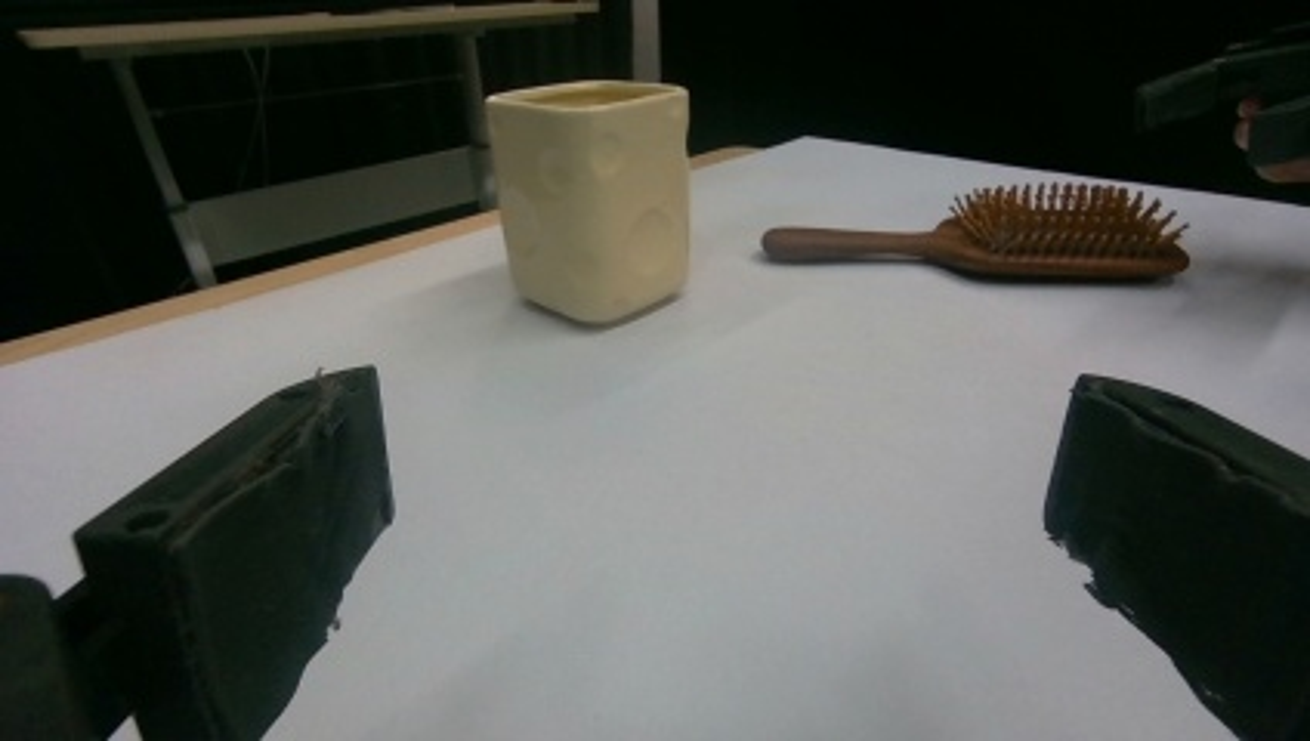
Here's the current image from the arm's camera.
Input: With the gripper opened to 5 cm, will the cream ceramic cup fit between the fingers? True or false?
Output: False.
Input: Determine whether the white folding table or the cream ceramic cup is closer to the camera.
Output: The white folding table.
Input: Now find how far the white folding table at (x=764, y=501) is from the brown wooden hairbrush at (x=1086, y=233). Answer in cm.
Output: 28.7 cm.
